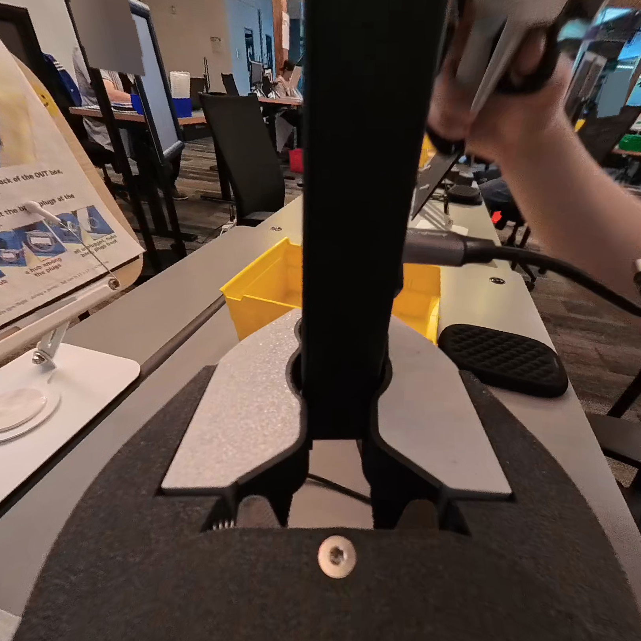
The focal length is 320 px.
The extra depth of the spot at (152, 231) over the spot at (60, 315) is 243.5 centimeters.
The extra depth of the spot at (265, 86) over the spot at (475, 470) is 414.7 centimeters.
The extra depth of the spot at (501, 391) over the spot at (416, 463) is 37.0 centimeters.
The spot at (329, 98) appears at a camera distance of 4.8 centimeters.
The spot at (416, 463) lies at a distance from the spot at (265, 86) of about 513.5 centimeters.
